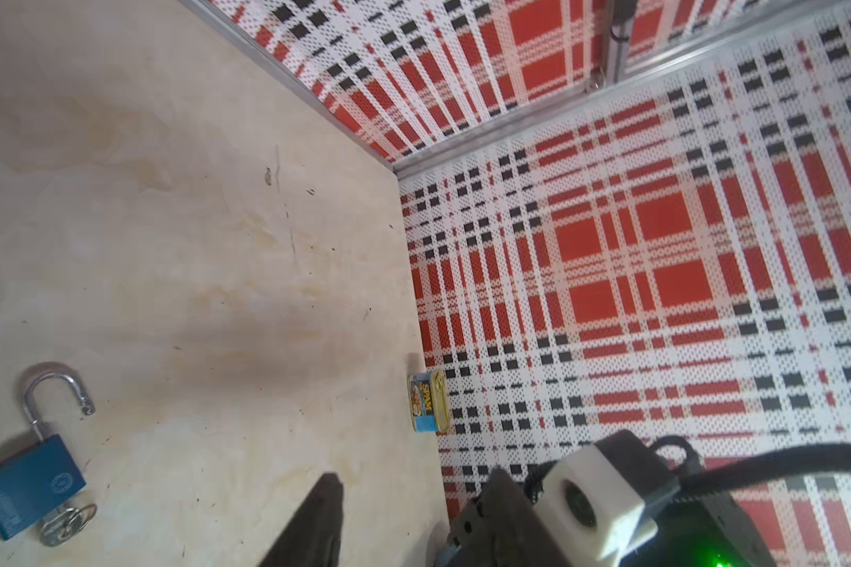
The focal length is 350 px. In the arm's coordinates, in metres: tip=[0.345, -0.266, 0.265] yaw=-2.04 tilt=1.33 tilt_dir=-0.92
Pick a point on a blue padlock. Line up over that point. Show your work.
Blue padlock: pixel (23, 488)
Where the gripper would land: (9, 528)
Offset right in the image ~ -0.003 m
Offset up in the image ~ 0.017 m
Image right, in the arm's axes = (cos(yaw), sin(yaw)) = (cos(-2.04), sin(-2.04)) = (-0.452, -0.892)
Image up, in the arm's axes = (-sin(yaw), cos(yaw)) = (0.892, -0.452)
Move = offset right * image right + offset up * image up = -0.003 * (-0.452, -0.892) + 0.017 * (0.892, -0.452) = (0.017, -0.005) m
New position = tip + move = (0.345, -0.266) + (0.017, -0.005) = (0.362, -0.271) m
Distance to move = sqrt(0.017**2 + (-0.005)**2) = 0.018 m
Lined up before the move (within 0.02 m)? 0.018 < 0.02, so yes
